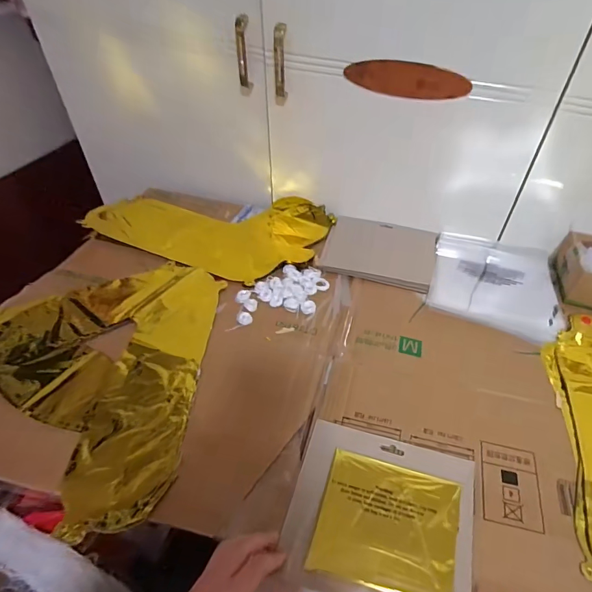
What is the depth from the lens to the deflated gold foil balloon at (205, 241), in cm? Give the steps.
Opposite edges: (82, 225), (332, 222)
True span across the line of sight ~ 46.4 cm
Span in the image = sqrt((332 - 82)**2 + (225 - 222)**2) = 250 px
Focal length ~ 400 px
Distance = focal length * true span / span in the image = 400 * 46.4 / 250 = 74.2 cm
